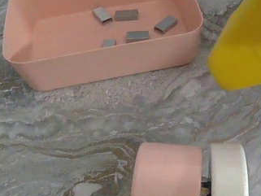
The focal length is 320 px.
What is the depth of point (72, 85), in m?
0.306
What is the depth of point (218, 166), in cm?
7.6
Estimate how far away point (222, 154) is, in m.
0.080
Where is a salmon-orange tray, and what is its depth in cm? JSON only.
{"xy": [109, 67], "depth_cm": 29.5}
